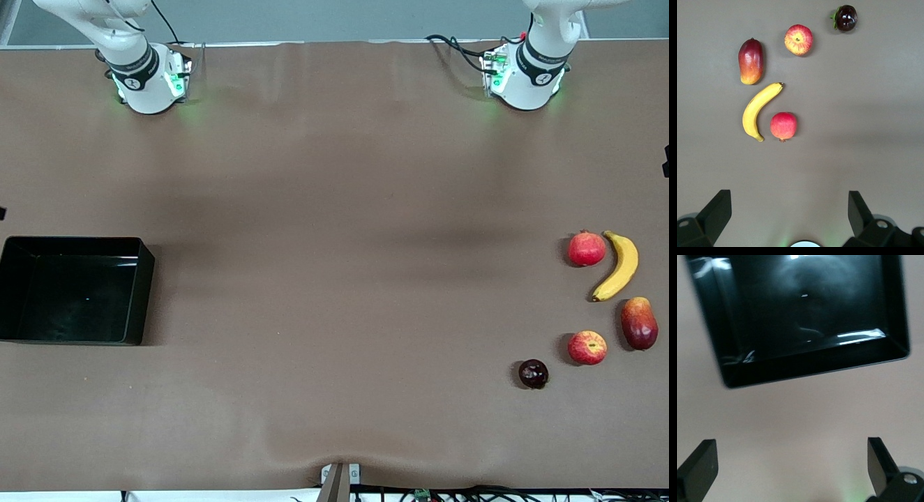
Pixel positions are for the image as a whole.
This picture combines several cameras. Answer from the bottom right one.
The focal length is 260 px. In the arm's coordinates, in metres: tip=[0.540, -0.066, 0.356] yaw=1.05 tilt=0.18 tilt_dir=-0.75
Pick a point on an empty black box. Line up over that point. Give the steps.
Empty black box: at (815, 365)
Where the gripper would land: (809, 327)
Offset right in the picture ≈ 0.012 m
Offset up in the picture ≈ -0.059 m
Picture right, in the arm's axes = (cos(yaw), sin(yaw)) = (cos(1.05), sin(1.05)) = (0.498, 0.867)
Picture up, in the arm's axes = (-sin(yaw), cos(yaw)) = (-0.867, 0.498)
Move = offset right · picture right + offset up · picture up = 0.012 · (0.498, 0.867) + (-0.059) · (-0.867, 0.498) = (0.057, -0.019) m
Goal = tip + move = (0.540, -0.066) + (0.057, -0.019) = (0.597, -0.085) m
Length of the move = √(0.057² + (-0.019)²) = 0.060 m
Already lined up (within 0.02 m)? 0.060 ≥ 0.02, so no
